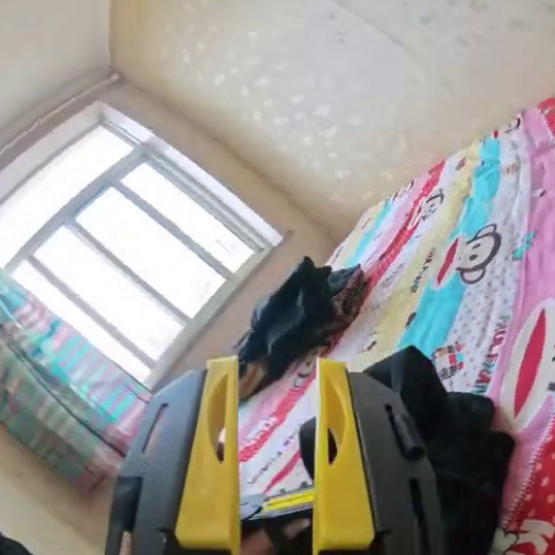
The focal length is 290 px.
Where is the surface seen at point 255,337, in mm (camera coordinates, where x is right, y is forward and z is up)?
(-63, 804, -168)

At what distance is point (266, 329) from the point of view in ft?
2.56

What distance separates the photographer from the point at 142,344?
4.891 ft

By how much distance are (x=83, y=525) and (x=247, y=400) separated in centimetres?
91.0

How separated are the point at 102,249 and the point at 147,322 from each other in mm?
528

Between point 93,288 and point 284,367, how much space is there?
4.286 feet

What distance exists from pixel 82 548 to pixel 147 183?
2.06 meters

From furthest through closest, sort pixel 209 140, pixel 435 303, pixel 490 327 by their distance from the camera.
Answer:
1. pixel 209 140
2. pixel 435 303
3. pixel 490 327

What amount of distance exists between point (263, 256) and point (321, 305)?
44.32 inches

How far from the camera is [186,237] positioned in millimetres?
1813

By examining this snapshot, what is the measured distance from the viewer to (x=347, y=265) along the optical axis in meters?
1.13

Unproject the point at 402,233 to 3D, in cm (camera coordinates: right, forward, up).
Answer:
(40.1, 91.1, 16.0)

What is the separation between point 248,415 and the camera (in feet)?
2.39

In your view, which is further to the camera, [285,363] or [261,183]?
[261,183]

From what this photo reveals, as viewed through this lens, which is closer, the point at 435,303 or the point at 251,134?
the point at 435,303

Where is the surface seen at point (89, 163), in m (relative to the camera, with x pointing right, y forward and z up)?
(-1.259, 1.756, 0.883)

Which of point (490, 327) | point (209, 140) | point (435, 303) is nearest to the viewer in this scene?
point (490, 327)

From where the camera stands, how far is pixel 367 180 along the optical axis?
1514 mm

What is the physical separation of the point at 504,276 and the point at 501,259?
0.05m

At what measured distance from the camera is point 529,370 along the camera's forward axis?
0.749ft

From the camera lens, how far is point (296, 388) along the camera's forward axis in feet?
2.09

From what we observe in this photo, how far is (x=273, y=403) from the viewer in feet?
2.17

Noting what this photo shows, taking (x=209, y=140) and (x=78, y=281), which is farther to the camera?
(x=209, y=140)
